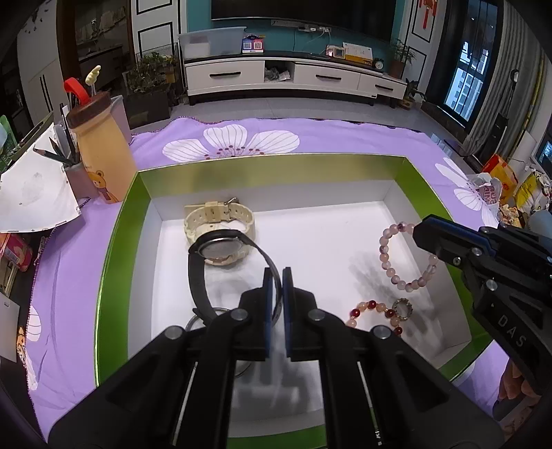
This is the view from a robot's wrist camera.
Camera distance of the spot at [193, 169], in inches? Format: JSON
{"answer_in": 6.7}
What is the distance between the camera and the spot at [228, 329], in inches? Format: JSON
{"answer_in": 2.7}
please estimate depth for the spot at [126, 327]
Use inches. Format: JSON
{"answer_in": 4.2}
camera distance: the spot at [403, 197] less than the spot at [245, 318]? Format: JSON
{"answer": false}
how far away is the spot at [145, 315] from the camera in this shot
Use inches. Format: JSON
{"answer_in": 5.4}
Measure the spot at [245, 318] to the spot at [145, 315], straight line. Use inches. Format: JSON
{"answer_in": 4.8}
